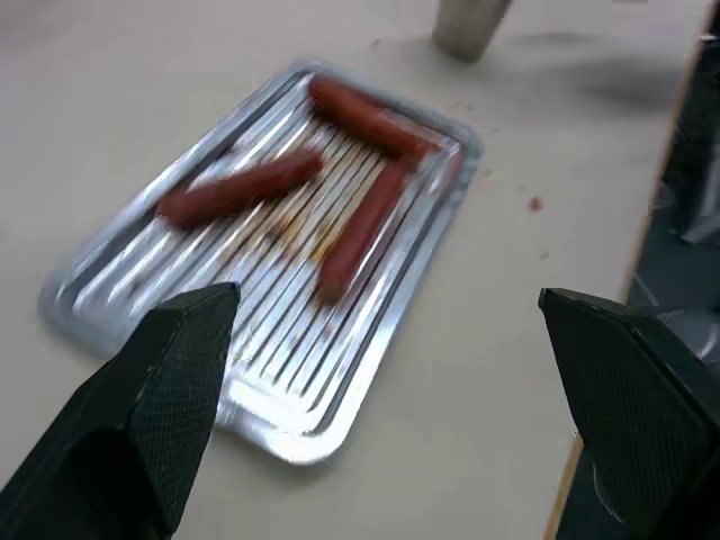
lens-to-point at (217, 253) distance	20.6 cm
Distance (the point at (341, 151), the point at (150, 402))	21.6 cm
the point at (150, 402) depth value	6.1 cm
the point at (574, 317) distance from lens	8.6 cm
the point at (631, 233) depth (from camera)	26.9 cm
range to the point at (341, 151)	25.7 cm
the point at (217, 253)–the point at (365, 118) distance	12.2 cm
3D distance between the point at (438, 134) and the point at (631, 233)	13.4 cm
